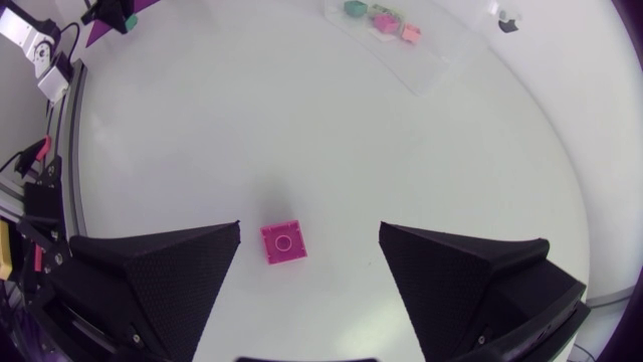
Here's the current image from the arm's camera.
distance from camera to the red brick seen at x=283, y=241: 17.7 centimetres.
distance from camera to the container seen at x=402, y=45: 28.3 centimetres.
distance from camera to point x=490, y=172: 24.6 centimetres.
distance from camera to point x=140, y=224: 18.4 centimetres.
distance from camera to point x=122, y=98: 24.4 centimetres.
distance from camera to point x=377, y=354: 15.7 centimetres.
